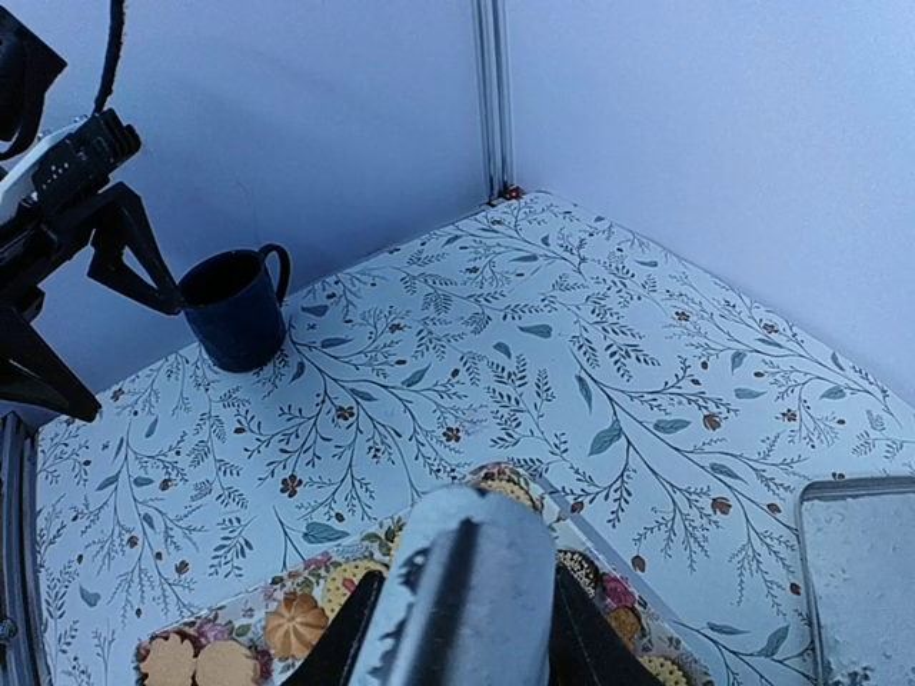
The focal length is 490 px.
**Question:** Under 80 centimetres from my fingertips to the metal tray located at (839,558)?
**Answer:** Yes.

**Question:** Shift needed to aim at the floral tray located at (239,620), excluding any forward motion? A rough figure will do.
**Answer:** Left: 14 centimetres and down: 18 centimetres.

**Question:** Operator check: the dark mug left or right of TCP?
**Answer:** Left.

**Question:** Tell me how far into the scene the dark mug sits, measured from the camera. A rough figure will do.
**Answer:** 38 centimetres.

